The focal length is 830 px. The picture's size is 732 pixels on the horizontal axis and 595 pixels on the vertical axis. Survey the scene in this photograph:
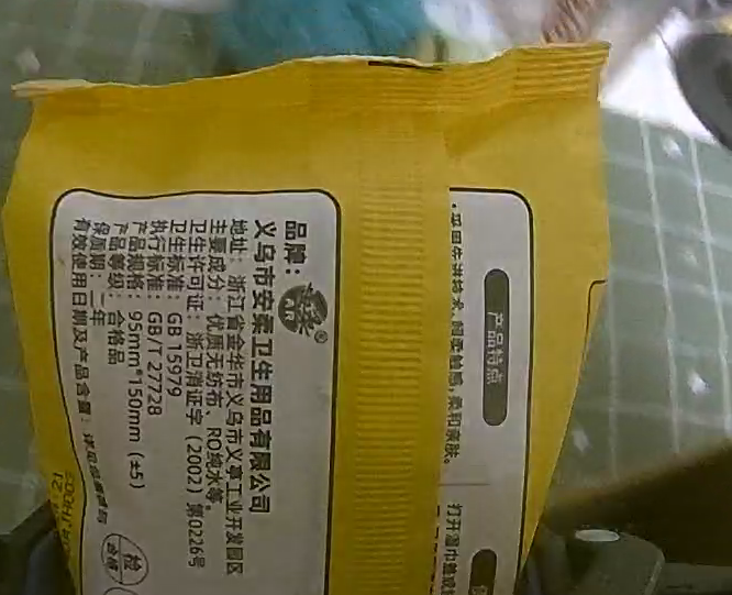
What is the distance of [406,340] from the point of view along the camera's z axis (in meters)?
0.096

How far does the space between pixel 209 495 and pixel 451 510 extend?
3.0cm

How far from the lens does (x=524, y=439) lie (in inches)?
3.95

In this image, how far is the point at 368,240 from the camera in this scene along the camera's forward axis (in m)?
0.095

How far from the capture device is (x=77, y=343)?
95mm

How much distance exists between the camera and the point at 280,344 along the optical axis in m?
0.095

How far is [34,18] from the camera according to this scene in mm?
491

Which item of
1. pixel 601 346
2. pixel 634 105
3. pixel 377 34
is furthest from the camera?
pixel 634 105

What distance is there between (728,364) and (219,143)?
1.653 feet

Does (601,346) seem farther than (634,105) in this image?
No

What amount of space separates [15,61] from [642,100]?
0.456 metres

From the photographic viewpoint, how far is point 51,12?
0.495 metres

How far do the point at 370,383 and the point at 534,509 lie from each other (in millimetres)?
28

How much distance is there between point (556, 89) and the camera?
0.337 ft

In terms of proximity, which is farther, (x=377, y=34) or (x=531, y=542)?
(x=377, y=34)

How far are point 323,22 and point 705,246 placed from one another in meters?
0.314

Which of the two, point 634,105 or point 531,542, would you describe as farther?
point 634,105

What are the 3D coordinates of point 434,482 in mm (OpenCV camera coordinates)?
(9, 23, 99)

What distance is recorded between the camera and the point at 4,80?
466mm

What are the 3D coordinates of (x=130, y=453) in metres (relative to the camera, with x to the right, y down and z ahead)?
(-0.029, 0.019, 0.097)

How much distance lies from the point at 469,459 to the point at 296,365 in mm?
24

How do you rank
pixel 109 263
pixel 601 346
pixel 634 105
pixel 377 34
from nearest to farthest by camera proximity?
pixel 109 263 → pixel 377 34 → pixel 601 346 → pixel 634 105

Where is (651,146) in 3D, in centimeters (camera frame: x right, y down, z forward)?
(21.5, -11.2, 58.2)
